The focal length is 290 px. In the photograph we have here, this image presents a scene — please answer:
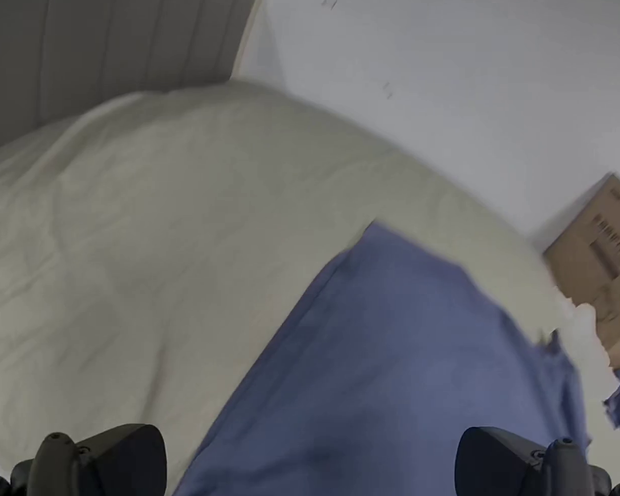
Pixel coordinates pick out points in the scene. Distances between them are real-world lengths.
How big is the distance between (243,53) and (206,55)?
0.845ft

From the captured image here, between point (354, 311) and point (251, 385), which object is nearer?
point (251, 385)

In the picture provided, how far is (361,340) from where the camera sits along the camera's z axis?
0.965ft

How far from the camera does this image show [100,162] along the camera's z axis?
36.3 cm

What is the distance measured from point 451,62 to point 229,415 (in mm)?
1153

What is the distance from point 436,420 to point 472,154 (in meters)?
1.017

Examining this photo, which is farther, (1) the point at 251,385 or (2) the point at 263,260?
(2) the point at 263,260

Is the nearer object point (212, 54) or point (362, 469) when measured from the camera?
point (362, 469)

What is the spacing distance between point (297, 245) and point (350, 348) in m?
0.150

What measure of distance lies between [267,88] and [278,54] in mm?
153

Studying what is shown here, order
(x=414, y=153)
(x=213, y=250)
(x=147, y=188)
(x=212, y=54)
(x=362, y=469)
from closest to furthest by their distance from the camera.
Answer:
(x=362, y=469), (x=213, y=250), (x=147, y=188), (x=212, y=54), (x=414, y=153)

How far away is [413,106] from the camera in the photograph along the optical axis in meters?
0.948

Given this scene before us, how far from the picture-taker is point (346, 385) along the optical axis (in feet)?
0.811

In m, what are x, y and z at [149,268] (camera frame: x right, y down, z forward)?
(-0.162, 0.016, 0.263)

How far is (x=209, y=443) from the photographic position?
167 mm

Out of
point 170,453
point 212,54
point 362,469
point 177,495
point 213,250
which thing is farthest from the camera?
point 212,54

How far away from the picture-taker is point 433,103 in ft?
3.005

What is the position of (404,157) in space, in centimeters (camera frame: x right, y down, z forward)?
(31.6, -31.5, 92.4)

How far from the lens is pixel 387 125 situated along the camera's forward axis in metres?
1.016

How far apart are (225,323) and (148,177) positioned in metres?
0.263

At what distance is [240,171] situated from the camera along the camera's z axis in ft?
1.510

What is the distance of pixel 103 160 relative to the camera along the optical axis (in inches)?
14.50

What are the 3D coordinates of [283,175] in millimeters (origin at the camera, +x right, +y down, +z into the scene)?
(-47, -130, 500)
